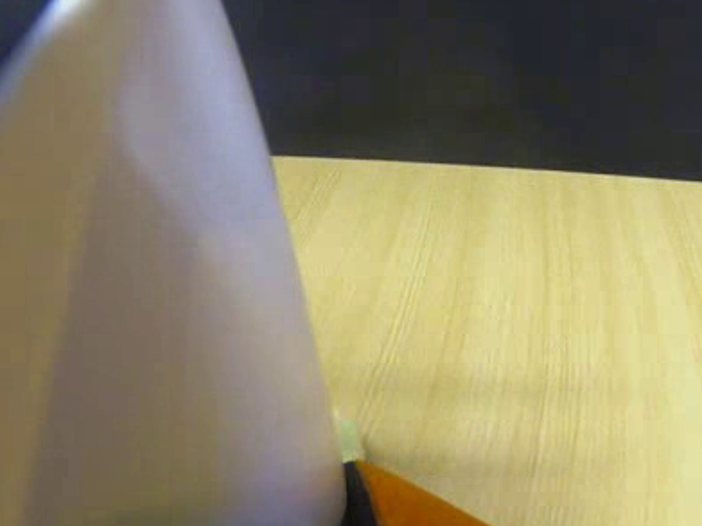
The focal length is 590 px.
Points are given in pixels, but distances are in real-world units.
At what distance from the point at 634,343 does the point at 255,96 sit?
482 millimetres

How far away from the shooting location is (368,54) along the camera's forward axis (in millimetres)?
538

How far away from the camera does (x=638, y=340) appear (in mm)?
422

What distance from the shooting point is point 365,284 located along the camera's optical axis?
1.666 ft

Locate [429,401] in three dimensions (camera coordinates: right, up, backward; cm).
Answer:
(5.9, -11.3, -40.3)

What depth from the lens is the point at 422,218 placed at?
1.885ft

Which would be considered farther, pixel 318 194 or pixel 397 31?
pixel 318 194

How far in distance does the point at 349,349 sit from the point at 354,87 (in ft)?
1.022

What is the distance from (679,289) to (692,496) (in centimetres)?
21.9

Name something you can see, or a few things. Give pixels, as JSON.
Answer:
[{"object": "white tube", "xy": [85, 295]}]

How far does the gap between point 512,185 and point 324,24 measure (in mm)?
276

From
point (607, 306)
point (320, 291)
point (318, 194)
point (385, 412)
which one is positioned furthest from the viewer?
point (318, 194)

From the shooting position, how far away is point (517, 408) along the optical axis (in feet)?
1.275

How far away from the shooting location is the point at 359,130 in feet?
2.063

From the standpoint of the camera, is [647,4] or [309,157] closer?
[647,4]

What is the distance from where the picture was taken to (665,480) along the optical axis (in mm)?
321

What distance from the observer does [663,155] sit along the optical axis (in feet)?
1.821

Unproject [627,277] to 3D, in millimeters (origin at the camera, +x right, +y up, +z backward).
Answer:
(251, -19, -478)
